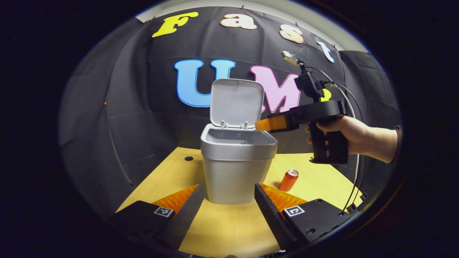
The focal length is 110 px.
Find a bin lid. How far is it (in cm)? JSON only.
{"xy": [236, 94], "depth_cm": 38.8}
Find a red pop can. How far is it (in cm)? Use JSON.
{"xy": [290, 176], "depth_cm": 38.5}
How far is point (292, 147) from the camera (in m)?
0.78
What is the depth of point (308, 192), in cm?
38.6
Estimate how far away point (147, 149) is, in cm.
69.2
